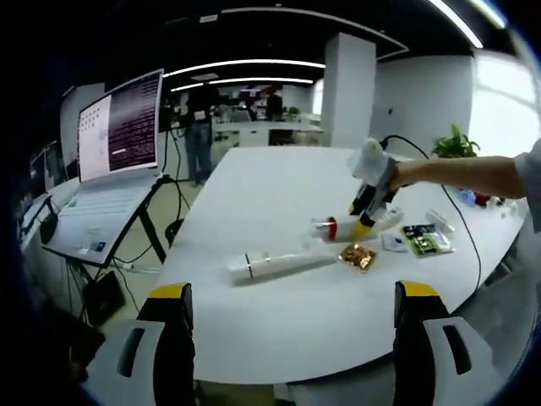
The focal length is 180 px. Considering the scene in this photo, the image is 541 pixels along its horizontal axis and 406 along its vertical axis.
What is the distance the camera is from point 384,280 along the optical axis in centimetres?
27.3

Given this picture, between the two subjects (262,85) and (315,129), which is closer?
(315,129)

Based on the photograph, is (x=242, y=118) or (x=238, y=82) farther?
(x=238, y=82)

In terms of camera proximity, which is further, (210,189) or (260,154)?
(260,154)

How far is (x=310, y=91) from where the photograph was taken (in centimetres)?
429.6

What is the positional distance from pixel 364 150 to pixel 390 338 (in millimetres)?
296

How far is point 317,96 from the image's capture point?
13.817ft

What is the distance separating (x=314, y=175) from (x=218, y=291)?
0.55 metres

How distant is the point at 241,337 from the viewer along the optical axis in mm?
188

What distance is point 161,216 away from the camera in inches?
64.69

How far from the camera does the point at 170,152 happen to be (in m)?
2.09

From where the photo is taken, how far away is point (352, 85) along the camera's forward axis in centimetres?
215.8

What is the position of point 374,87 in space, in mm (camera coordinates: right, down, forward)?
(1408, -1962, 2167)

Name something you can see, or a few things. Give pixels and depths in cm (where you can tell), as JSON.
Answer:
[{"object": "green packet", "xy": [427, 239], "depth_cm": 35.6}, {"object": "white tube", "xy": [275, 264], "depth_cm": 28.3}, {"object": "white table", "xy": [279, 186], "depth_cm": 58.7}, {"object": "laptop", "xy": [118, 127]}, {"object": "gold sachet", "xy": [357, 256], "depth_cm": 32.5}]

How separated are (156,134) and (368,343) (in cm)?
52.7

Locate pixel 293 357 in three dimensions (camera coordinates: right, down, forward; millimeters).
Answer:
(8, 188, 168)

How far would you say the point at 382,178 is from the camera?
0.27 metres

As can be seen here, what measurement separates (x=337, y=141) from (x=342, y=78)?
3.512 ft
